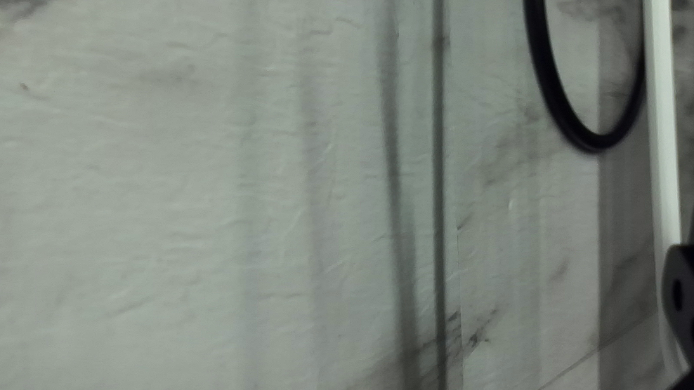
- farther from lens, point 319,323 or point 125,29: point 319,323
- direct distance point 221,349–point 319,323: 3.7 centimetres
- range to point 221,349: 22.2 centimetres
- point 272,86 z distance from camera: 23.6 centimetres
